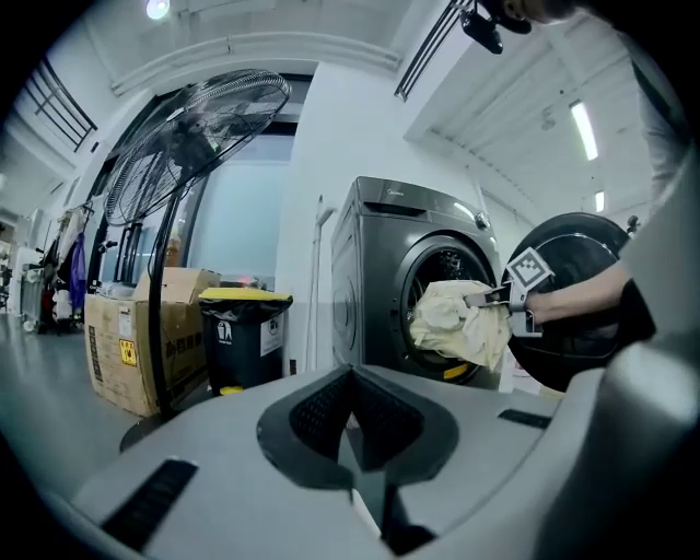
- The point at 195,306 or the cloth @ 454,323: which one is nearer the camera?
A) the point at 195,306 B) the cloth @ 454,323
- B
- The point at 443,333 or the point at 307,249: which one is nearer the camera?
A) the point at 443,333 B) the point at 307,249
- A
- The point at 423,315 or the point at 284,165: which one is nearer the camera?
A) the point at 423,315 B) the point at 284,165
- A
